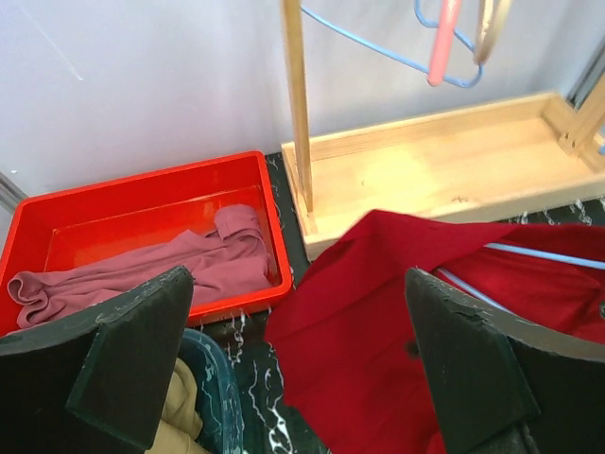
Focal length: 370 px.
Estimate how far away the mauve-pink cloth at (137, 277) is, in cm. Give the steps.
Real size ≈ 38.1 cm
Edge pixels: (21, 311), (263, 242)
Size in pixels = sqrt((263 - 21)^2 + (311 - 242)^2) = 252 px
Distance = focal length * real size / size in pixels = 370 * 38.1 / 252 = 55.9 cm
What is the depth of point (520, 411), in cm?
7.3
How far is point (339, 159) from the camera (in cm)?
73.5
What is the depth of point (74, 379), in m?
0.07
